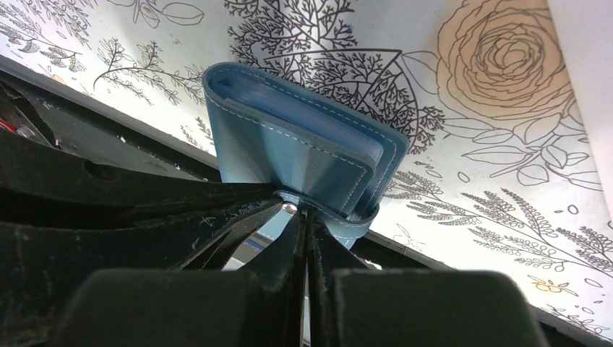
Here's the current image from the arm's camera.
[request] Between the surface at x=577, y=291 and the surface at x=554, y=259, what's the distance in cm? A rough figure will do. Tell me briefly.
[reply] It's about 2 cm.
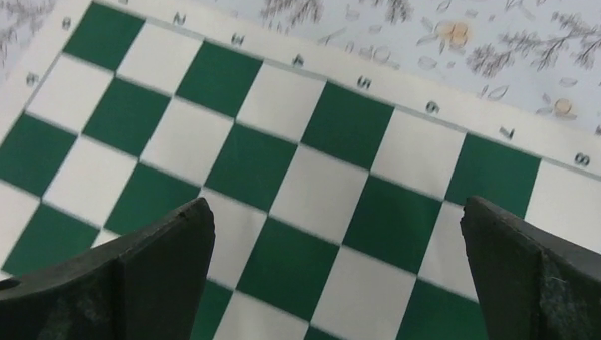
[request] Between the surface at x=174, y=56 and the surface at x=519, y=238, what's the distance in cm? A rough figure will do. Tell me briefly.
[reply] It's about 20 cm.
